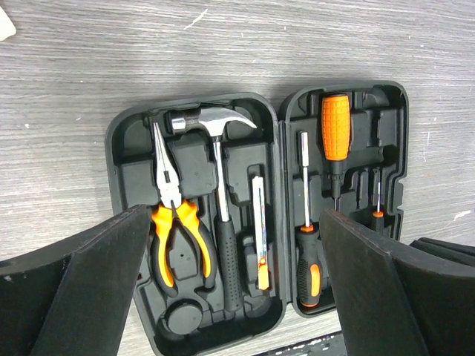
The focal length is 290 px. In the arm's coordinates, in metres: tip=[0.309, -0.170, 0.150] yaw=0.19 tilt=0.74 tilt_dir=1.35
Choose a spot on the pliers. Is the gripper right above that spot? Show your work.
Pliers: at (172, 208)
Going straight down, the gripper lands at: (192, 173)
Gap right in the picture ≈ -0.017 m
Gap up in the picture ≈ -0.030 m
Picture right, in the arm's axes = (cos(yaw), sin(yaw)) = (cos(0.19), sin(0.19)) = (0.982, 0.189)
Picture up, in the arm's axes = (-sin(yaw), cos(yaw)) = (-0.189, 0.982)
Move = gap right × picture right + gap up × picture up = -0.017 × (0.982, 0.189) + (-0.030) × (-0.189, 0.982) = (-0.011, -0.033) m
Goal = tip + move = (0.309, -0.170) + (-0.011, -0.033) = (0.298, -0.203) m
Distance to move = √((-0.011)² + (-0.033)²) = 0.035 m
Lined up (within 0.02 m)? 0.035 ≥ 0.02, so no
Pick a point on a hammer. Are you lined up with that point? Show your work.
Hammer: at (211, 120)
Going straight down, the gripper lands at: (192, 173)
Gap right in the picture ≈ 0.017 m
Gap up in the picture ≈ 0.045 m
Picture right, in the arm's axes = (cos(yaw), sin(yaw)) = (cos(0.19), sin(0.19)) = (0.982, 0.189)
Picture up, in the arm's axes = (-sin(yaw), cos(yaw)) = (-0.189, 0.982)
Move = gap right × picture right + gap up × picture up = 0.017 × (0.982, 0.189) + 0.045 × (-0.189, 0.982) = (0.008, 0.047) m
Goal = tip + move = (0.309, -0.170) + (0.008, 0.047) = (0.317, -0.123) m
Distance to move = √(0.008² + 0.047²) = 0.048 m
Lined up (within 0.02 m)? 0.048 ≥ 0.02, so no
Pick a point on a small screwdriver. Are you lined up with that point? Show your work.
Small screwdriver: at (309, 267)
Going straight down, the gripper lands at: (192, 173)
Gap right in the picture ≈ 0.122 m
Gap up in the picture ≈ -0.108 m
Picture right, in the arm's axes = (cos(yaw), sin(yaw)) = (cos(0.19), sin(0.19)) = (0.982, 0.189)
Picture up, in the arm's axes = (-sin(yaw), cos(yaw)) = (-0.189, 0.982)
Move = gap right × picture right + gap up × picture up = 0.122 × (0.982, 0.189) + (-0.108) × (-0.189, 0.982) = (0.140, -0.083) m
Goal = tip + move = (0.309, -0.170) + (0.140, -0.083) = (0.449, -0.253) m
Distance to move = √(0.140² + (-0.083)²) = 0.163 m
Lined up (within 0.02 m)? 0.163 ≥ 0.02, so no
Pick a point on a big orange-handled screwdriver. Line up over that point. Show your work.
Big orange-handled screwdriver: at (335, 105)
Going straight down, the gripper lands at: (192, 173)
Gap right in the picture ≈ 0.134 m
Gap up in the picture ≈ 0.060 m
Picture right, in the arm's axes = (cos(yaw), sin(yaw)) = (cos(0.19), sin(0.19)) = (0.982, 0.189)
Picture up, in the arm's axes = (-sin(yaw), cos(yaw)) = (-0.189, 0.982)
Move = gap right × picture right + gap up × picture up = 0.134 × (0.982, 0.189) + 0.060 × (-0.189, 0.982) = (0.120, 0.084) m
Goal = tip + move = (0.309, -0.170) + (0.120, 0.084) = (0.429, -0.086) m
Distance to move = √(0.120² + 0.084²) = 0.146 m
Lined up already (within 0.02 m)? 0.146 ≥ 0.02, so no
